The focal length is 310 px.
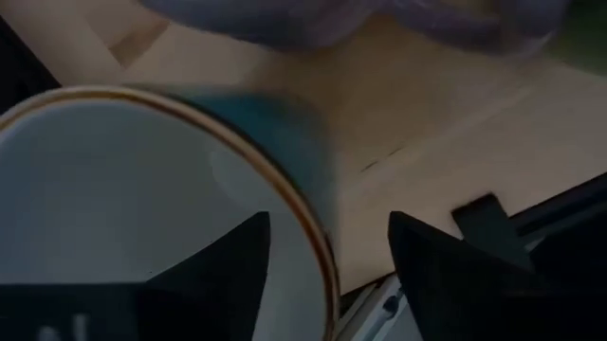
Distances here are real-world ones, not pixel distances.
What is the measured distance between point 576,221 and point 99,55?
0.985ft

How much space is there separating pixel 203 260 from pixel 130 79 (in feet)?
0.551

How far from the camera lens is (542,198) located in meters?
0.174

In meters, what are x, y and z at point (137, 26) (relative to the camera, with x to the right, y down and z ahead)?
(-0.098, -0.086, 0.178)

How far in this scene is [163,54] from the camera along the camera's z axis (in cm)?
18.1

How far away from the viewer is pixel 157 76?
18.6 cm

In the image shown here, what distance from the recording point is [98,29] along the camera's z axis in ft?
0.599

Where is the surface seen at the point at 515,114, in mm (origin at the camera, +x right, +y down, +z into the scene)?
(111, -31, 161)

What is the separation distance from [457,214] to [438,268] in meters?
0.124

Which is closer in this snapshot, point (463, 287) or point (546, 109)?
point (463, 287)

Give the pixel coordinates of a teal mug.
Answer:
(142, 189)

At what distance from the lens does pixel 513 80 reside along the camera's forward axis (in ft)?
0.512

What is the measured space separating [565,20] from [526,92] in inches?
1.34

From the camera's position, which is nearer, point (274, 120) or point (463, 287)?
point (463, 287)

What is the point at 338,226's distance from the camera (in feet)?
0.665

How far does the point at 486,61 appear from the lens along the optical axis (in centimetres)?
15.5

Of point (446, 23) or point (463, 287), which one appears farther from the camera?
point (446, 23)

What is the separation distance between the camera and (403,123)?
17.2 cm
